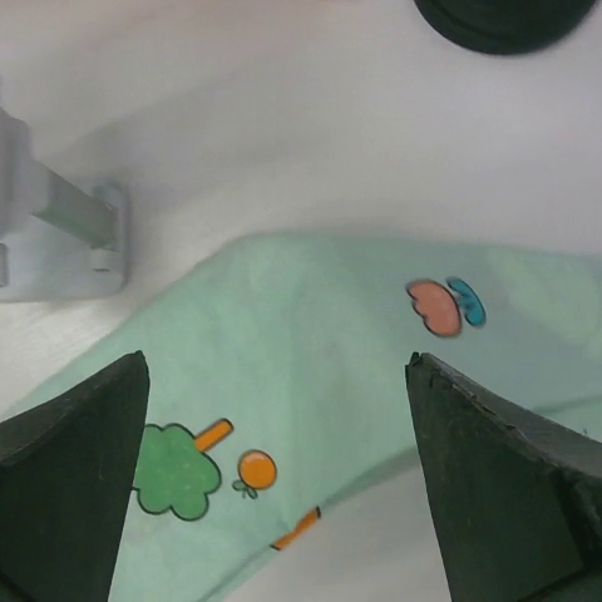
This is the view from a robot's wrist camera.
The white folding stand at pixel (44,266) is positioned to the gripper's left.
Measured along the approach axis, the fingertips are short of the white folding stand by 0.124 meters.
